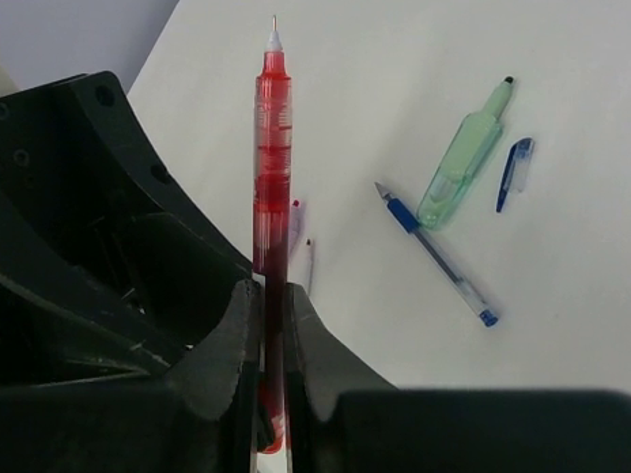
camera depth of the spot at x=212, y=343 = 9.8 centimeters
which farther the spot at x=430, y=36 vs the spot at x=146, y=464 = The spot at x=430, y=36
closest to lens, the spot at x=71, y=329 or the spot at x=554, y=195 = The spot at x=71, y=329
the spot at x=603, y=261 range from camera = 30.5 centimeters
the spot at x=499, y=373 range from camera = 31.9 centimeters
